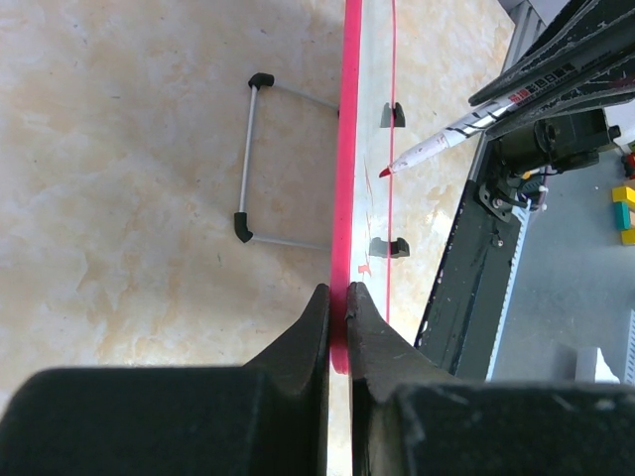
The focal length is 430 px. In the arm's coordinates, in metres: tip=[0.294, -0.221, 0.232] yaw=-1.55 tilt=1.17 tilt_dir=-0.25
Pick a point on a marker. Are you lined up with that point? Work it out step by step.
Marker: pixel (633, 29)
Going straight down, the gripper lands at: (185, 315)
Error right in the picture ~ 0.081 m
Error up in the picture ~ 0.095 m
Picture right, in the arm's axes = (cos(yaw), sin(yaw)) = (cos(-1.55), sin(-1.55)) = (0.021, -1.000)
Picture up, in the arm's axes = (-sin(yaw), cos(yaw)) = (1.000, 0.021)
Move = error right * picture right + error up * picture up = 0.081 * (0.021, -1.000) + 0.095 * (1.000, 0.021) = (0.097, -0.079) m
New position = tip + move = (0.294, -0.221) + (0.097, -0.079) = (0.391, -0.300) m
Distance to move = sqrt(0.097**2 + (-0.079)**2) = 0.125 m
Lined up (within 0.02 m)? 0.125 >= 0.02, so no
